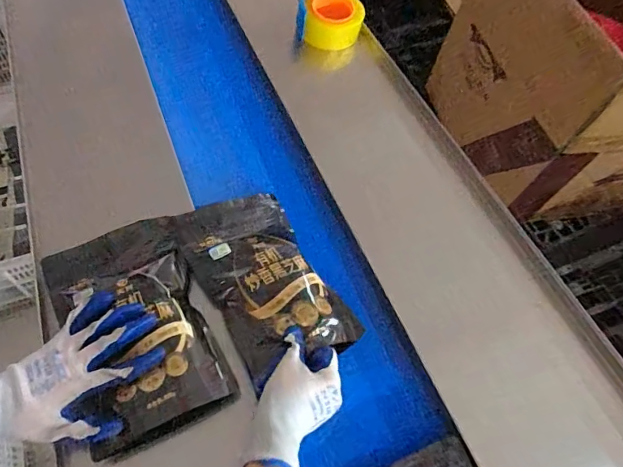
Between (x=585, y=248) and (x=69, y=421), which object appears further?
(x=585, y=248)

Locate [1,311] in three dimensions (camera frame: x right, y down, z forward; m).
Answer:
(-0.887, 0.224, 1.186)

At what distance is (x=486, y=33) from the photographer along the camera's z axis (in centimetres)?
142.0

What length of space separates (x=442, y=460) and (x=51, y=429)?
0.414 meters

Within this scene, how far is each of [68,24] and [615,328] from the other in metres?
1.664

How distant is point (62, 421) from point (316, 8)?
0.754 metres

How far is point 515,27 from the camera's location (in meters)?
1.341

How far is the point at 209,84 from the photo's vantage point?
3.346 feet

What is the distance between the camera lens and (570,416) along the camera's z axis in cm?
62.2

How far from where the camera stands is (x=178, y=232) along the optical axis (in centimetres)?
58.0

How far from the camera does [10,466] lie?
955 mm

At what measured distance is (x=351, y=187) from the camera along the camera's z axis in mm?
927

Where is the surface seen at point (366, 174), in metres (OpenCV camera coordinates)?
(0.106, -0.121, 0.918)

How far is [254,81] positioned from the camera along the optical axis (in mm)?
1012

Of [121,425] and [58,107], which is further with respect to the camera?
[58,107]

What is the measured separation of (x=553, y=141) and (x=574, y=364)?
74.8 cm

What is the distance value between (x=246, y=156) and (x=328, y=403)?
700 millimetres

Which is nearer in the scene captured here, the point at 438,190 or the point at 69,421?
the point at 69,421

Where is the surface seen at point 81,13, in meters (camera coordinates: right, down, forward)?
(-0.515, -0.493, 0.916)

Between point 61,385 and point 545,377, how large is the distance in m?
0.587

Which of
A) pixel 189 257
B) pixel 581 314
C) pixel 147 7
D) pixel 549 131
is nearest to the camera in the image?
pixel 189 257

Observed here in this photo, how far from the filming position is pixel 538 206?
1433 mm

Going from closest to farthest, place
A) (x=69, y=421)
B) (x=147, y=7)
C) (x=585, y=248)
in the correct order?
(x=69, y=421)
(x=147, y=7)
(x=585, y=248)
